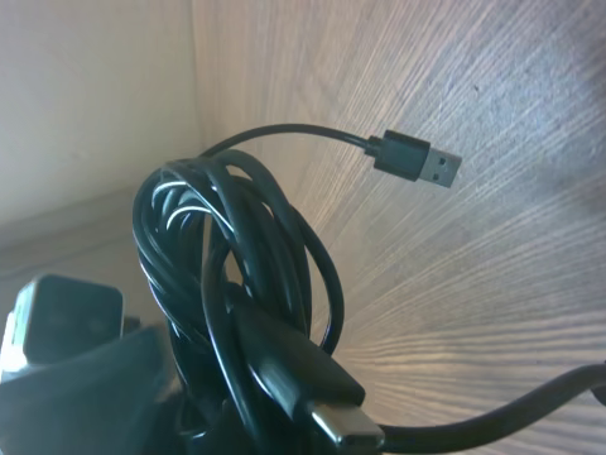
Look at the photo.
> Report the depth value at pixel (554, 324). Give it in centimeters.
The camera is separated from pixel (554, 324) by 18.5 centimeters.
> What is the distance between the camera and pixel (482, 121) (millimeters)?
Pixel (482, 121) lies at roughly 182 millimeters from the camera.
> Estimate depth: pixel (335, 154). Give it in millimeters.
The camera sees pixel (335, 154) at a depth of 326 millimeters.
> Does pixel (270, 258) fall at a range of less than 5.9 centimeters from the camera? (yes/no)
No
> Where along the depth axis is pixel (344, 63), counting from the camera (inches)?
Relative to the camera, pixel (344, 63) sits at a depth of 10.5 inches.
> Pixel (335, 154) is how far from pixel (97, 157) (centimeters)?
Straight-line distance, pixel (97, 157) to pixel (335, 154): 63.4 centimeters.
